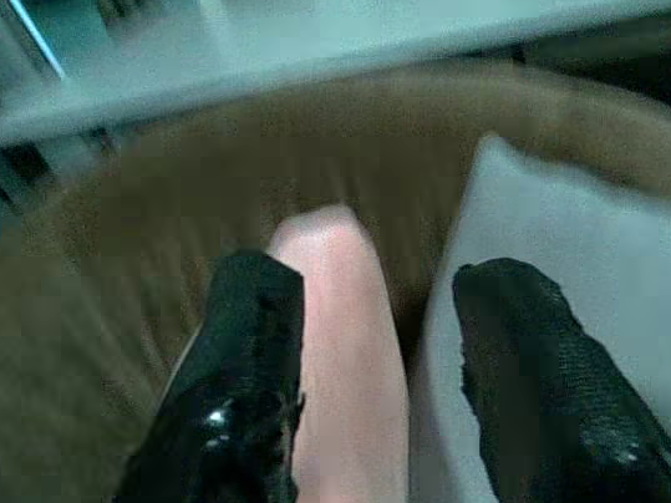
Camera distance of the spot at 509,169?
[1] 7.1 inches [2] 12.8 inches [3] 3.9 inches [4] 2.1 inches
2
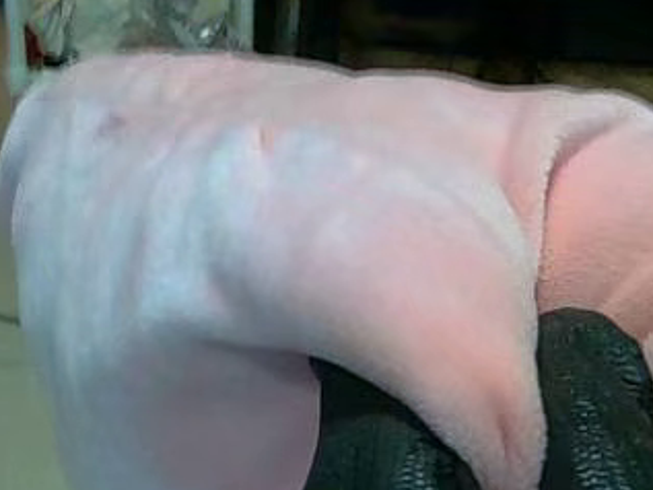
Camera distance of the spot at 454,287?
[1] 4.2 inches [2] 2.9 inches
2
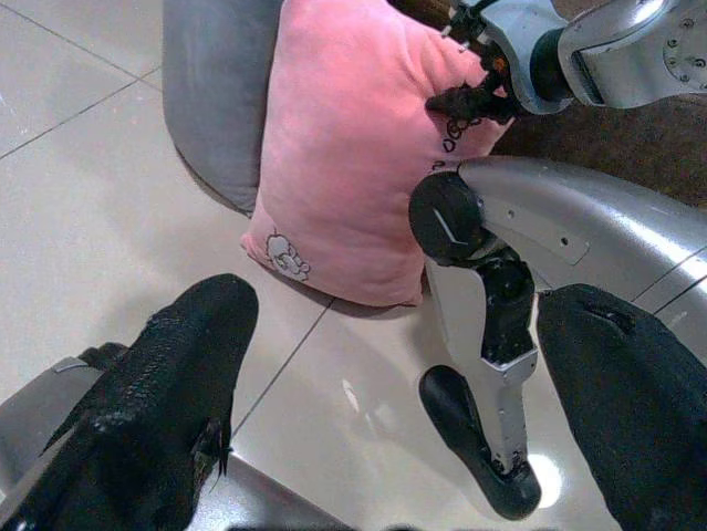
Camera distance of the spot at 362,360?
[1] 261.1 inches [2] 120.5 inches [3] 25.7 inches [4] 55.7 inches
3
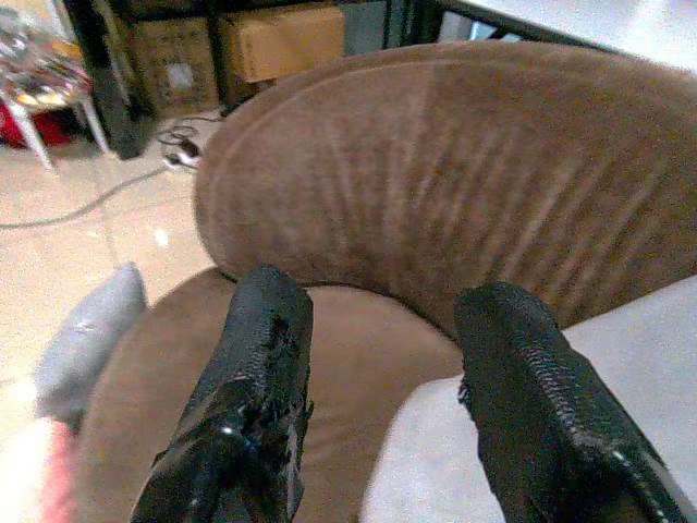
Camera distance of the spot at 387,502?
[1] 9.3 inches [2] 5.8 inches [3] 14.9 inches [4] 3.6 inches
3
